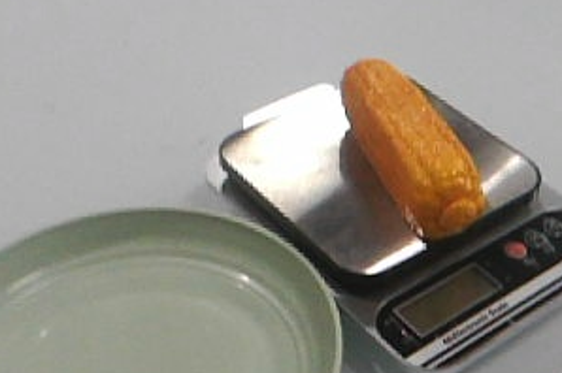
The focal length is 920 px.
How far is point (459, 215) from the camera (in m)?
0.442
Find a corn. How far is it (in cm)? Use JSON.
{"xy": [423, 164], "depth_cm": 44.5}
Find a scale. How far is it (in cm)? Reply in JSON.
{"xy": [436, 302], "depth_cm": 45.0}
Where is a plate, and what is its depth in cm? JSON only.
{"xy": [185, 321], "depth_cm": 46.6}
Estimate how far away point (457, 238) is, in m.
0.471
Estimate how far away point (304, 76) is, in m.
0.657
